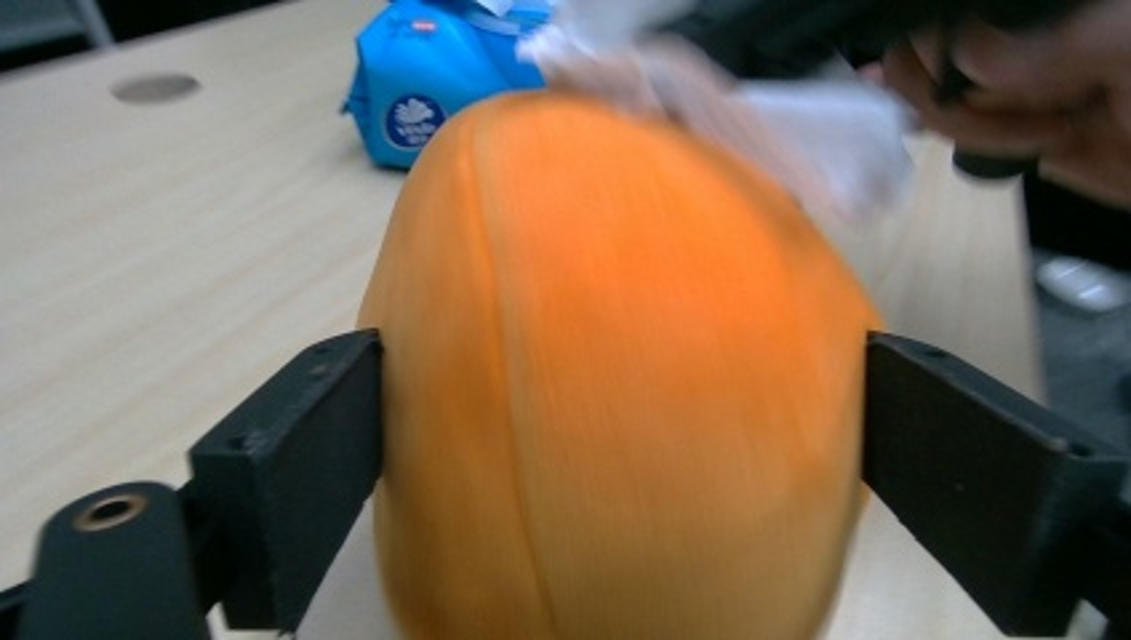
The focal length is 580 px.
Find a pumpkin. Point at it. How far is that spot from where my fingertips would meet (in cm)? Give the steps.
Where the fingertips would meet: at (614, 358), depth ≈ 11.4 cm
Pumpkin: at (617, 308), depth ≈ 7.7 cm
Ahead = object depth − fingertip depth = 7.7 − 11.4 = -3.7 cm
Right of the fingertips ≈ -0.3 cm
Down from the fingertips ≈ -0.9 cm
Total distance = √(ahead² + right² + down²) = √((-3.7)² + (-0.3)² + (-0.9)²) = 3.8 cm
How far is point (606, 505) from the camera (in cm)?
7.4
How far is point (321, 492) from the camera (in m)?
0.072
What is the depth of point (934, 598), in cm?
16.5
